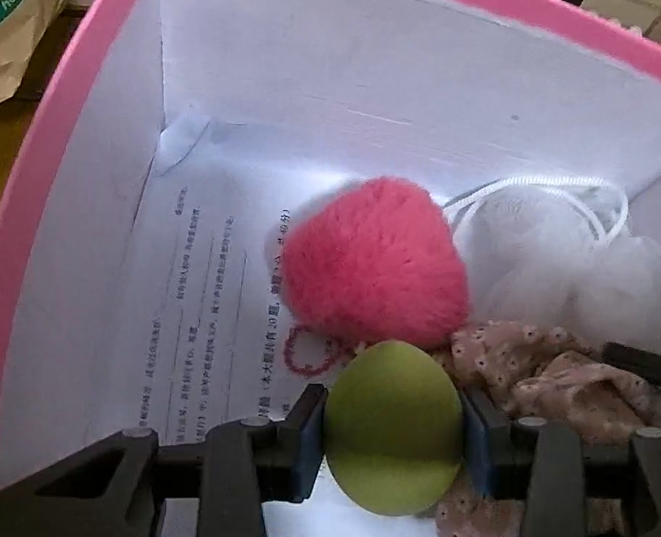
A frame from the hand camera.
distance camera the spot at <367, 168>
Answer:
21.0 cm
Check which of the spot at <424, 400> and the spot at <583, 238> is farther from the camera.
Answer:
The spot at <583, 238>
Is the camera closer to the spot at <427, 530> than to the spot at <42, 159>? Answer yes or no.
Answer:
No
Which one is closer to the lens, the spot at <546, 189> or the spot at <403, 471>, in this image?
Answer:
The spot at <403, 471>
